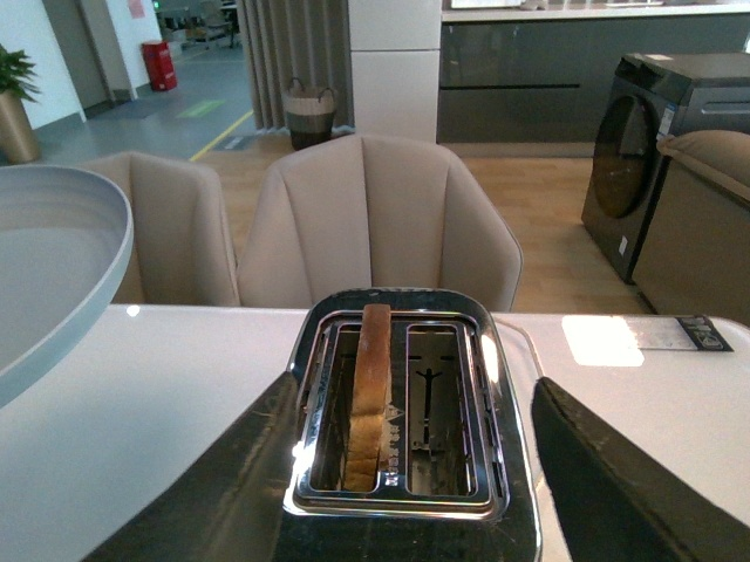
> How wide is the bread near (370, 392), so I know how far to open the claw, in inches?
In reality, the bread near (370, 392) is 0.7 in wide.
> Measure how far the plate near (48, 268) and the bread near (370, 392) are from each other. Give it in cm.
Straight-line distance, the plate near (48, 268) to the bread near (370, 392): 18.9 cm.
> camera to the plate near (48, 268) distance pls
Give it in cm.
The distance from the camera to the plate near (48, 268) is 25.1 cm.
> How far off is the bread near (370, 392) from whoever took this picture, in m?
The distance between the lens and the bread near (370, 392) is 0.266 m.
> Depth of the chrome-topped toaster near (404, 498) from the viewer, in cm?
The z-distance from the camera to the chrome-topped toaster near (404, 498) is 24.1 cm.
